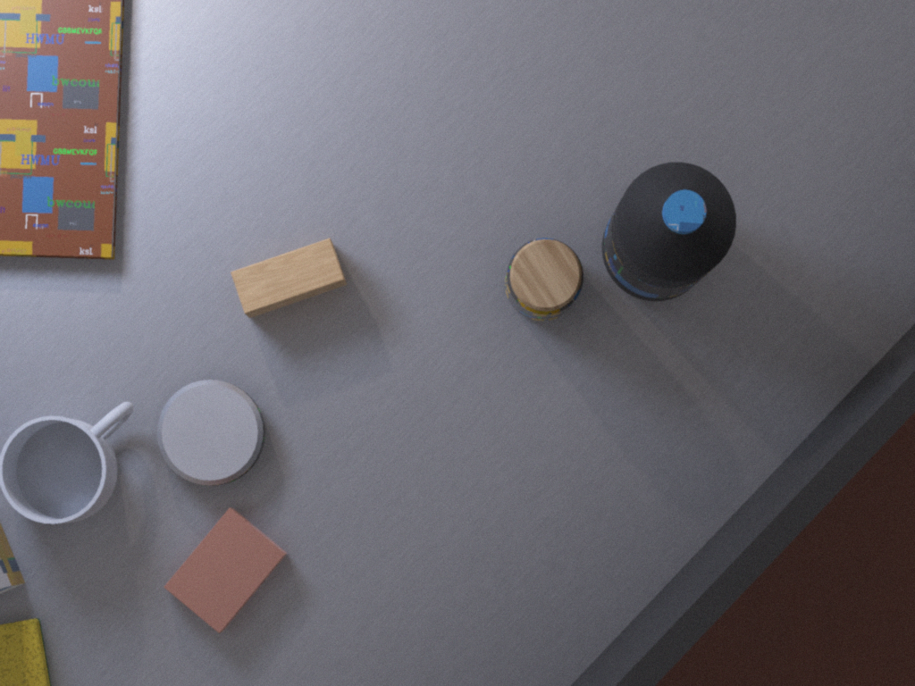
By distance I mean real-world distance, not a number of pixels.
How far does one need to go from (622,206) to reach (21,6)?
55.2 cm

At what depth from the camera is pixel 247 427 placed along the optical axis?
7.787 feet

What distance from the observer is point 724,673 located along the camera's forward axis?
10.356 ft

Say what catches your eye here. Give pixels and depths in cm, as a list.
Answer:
- jar (543,279): 230.7 cm

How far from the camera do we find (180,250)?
7.926ft

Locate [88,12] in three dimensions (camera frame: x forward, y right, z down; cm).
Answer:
(240.2, -30.0, -26.8)

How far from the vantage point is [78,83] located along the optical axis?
2.399 metres

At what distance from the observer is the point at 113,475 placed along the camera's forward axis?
2377 millimetres

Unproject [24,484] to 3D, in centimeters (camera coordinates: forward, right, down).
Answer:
(240.2, -35.1, 11.5)

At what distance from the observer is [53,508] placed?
240.1 centimetres

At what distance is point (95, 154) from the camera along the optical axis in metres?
2.396

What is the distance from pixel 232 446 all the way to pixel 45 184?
26.2 cm

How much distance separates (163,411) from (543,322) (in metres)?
0.317

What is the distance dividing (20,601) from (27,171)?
348mm

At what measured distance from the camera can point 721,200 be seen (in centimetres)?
216.6
